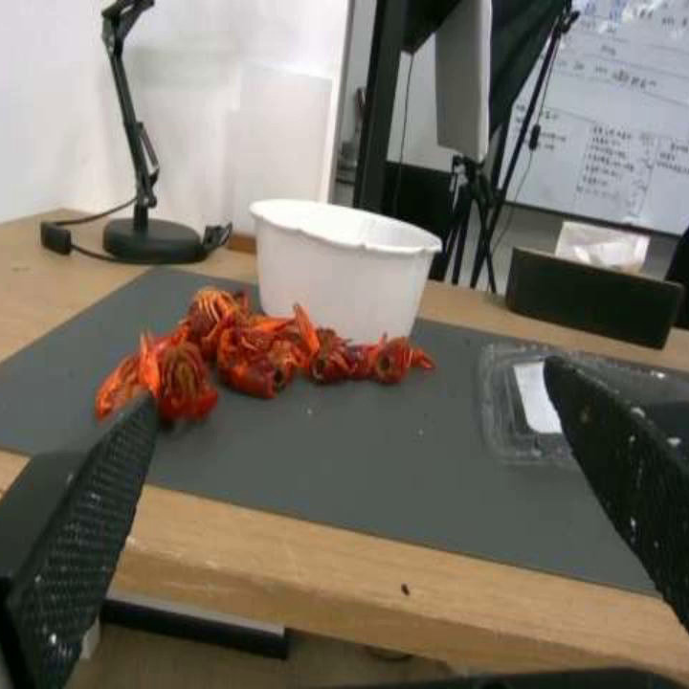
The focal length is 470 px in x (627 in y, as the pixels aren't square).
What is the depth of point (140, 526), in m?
0.252
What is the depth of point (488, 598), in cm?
24.6
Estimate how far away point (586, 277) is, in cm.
70.5
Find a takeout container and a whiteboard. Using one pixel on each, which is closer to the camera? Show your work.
Takeout container: pixel (355, 266), depth ≈ 45.7 cm
Whiteboard: pixel (655, 113), depth ≈ 232.1 cm
Depths: 45.7 < 232.1
Closer to the camera: takeout container
